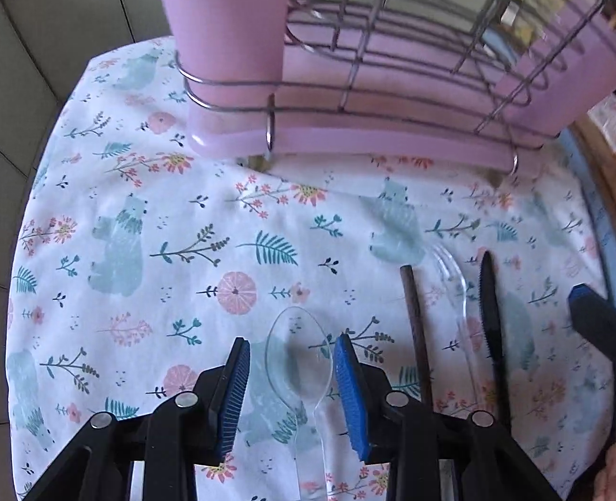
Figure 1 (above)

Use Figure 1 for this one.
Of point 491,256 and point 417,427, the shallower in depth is point 417,427.
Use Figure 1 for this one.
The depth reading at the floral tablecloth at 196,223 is 0.16 meters.
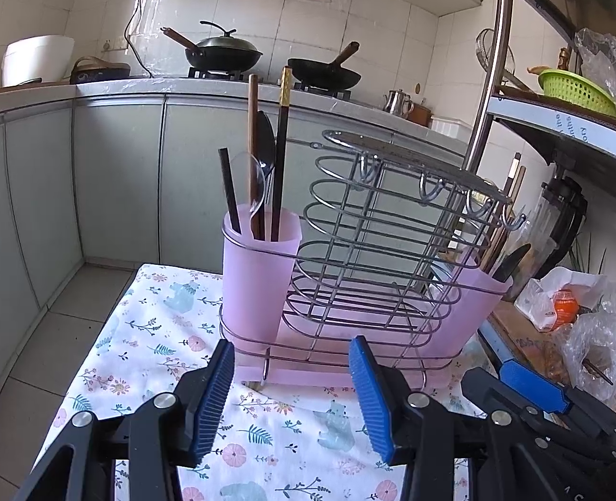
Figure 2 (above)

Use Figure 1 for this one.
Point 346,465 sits 0.12 meters from the camera.
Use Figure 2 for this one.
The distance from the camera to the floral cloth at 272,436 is 0.22 meters.
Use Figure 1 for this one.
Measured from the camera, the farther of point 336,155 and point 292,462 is point 336,155.
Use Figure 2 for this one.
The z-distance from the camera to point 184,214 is 0.98 meters.
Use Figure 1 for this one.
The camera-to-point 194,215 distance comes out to 0.16 meters.
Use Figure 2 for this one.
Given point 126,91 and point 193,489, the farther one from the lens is point 126,91.
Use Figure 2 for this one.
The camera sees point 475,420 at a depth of 0.07 meters.
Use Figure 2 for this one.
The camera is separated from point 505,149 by 0.84 meters.
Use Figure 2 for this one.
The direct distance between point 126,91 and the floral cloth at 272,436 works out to 1.02 meters.
